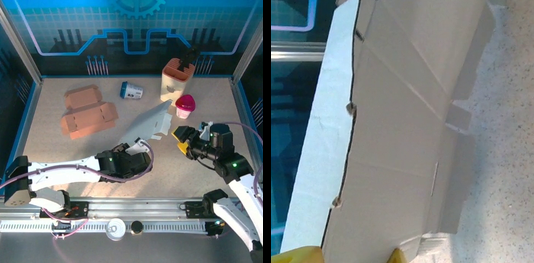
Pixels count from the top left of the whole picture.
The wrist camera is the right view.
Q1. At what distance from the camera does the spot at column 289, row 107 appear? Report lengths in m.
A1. 0.874 m

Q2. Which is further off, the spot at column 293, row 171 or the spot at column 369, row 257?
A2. the spot at column 293, row 171

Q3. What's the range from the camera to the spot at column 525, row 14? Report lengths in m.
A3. 0.332 m

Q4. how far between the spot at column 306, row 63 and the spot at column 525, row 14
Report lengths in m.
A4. 0.742 m

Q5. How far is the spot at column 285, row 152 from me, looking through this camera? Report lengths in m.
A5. 0.829 m

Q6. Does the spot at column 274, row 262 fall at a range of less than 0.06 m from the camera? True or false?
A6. false

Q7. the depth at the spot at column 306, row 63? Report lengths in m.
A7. 0.936 m

